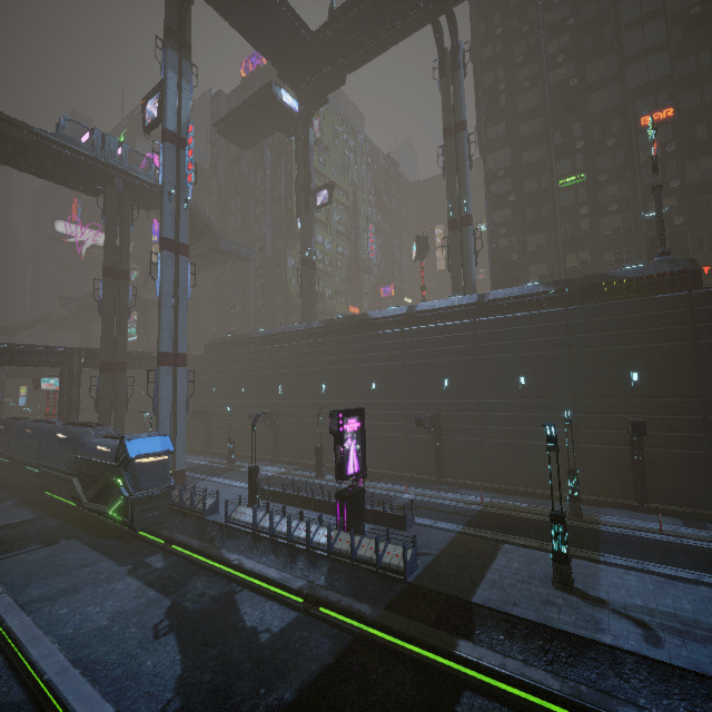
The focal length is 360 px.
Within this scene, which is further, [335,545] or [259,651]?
[335,545]

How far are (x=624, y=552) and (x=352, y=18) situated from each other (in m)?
45.3

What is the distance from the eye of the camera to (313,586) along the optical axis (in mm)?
13461

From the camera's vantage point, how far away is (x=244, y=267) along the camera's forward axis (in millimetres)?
59156

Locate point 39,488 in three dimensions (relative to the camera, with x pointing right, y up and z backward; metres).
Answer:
(-24.27, -10.19, -27.30)

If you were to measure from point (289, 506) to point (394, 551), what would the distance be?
9479 millimetres

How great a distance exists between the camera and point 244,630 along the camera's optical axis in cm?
1222

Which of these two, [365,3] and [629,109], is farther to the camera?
[365,3]

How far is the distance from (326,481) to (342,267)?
47413mm

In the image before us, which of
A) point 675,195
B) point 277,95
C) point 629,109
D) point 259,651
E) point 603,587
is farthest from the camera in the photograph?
point 277,95

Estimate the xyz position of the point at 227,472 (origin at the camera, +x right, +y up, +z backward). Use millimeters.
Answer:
(-11319, -10241, -31359)

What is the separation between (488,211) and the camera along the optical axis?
36.2 meters

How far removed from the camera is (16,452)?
1248 inches

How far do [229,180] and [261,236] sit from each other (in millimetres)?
14304

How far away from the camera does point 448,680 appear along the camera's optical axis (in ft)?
32.5

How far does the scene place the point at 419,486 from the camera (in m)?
25.1

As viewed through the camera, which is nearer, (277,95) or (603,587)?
(603,587)

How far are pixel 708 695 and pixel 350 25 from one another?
47486mm

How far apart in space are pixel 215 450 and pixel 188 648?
34.3 metres

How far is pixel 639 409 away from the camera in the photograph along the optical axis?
2091 cm

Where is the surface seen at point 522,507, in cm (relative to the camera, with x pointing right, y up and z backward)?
(945, -862, -2022)

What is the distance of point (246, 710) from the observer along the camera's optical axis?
9.16 meters

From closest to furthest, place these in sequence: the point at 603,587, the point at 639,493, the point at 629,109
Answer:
the point at 603,587 → the point at 639,493 → the point at 629,109
